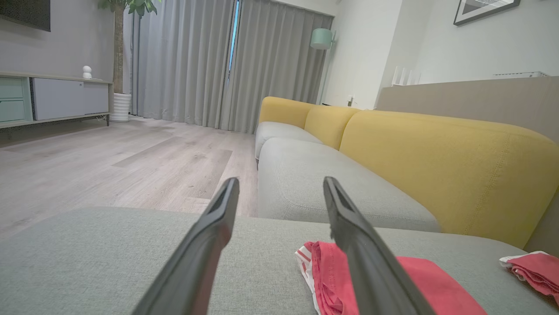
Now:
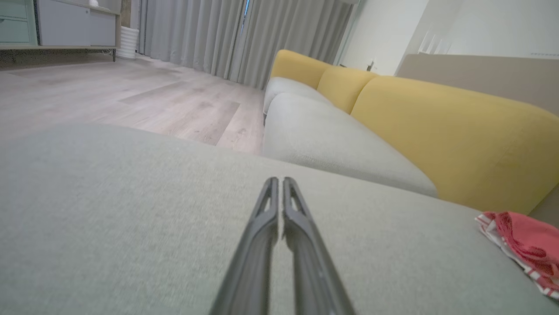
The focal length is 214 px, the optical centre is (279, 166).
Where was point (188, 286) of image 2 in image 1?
out of view
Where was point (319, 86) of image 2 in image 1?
[305, 126]
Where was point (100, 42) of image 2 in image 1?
[94, 110]
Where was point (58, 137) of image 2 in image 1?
[46, 233]
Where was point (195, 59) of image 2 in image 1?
[187, 114]
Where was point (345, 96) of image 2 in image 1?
[332, 132]
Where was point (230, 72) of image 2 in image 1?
[221, 122]
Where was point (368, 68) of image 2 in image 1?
[349, 103]
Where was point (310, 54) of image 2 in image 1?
[293, 97]
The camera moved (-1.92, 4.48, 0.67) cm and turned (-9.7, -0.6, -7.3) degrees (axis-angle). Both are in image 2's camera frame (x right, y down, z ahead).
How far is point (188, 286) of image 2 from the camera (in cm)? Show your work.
Same point in image 1: out of view, so can't triangulate
Estimated depth ≈ 15.9 cm
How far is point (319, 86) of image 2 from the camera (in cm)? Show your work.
Same point in image 1: (305, 126)
Lens distortion: small
Corrected for the turn = (305, 126) rotated by (9.7, 0.6, 7.3) degrees = (316, 91)
Shift in y = 91 - 86 = 5 px, too small to triangulate
Estimated depth ≈ 262.8 cm
